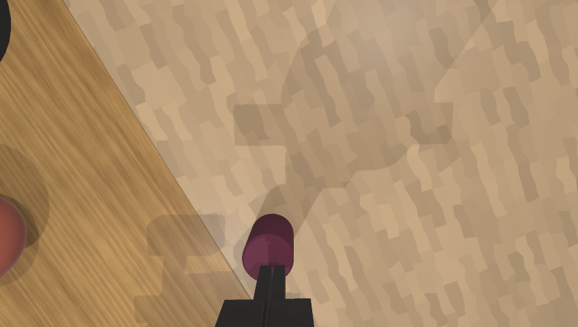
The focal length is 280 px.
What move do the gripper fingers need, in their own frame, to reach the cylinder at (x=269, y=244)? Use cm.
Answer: 0.2 left, 1.3 up and 1.1 forward
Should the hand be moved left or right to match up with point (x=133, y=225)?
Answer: left
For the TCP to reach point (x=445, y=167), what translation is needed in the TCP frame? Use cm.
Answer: 11.7 right, 5.3 up and 4.9 forward
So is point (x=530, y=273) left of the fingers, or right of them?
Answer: right
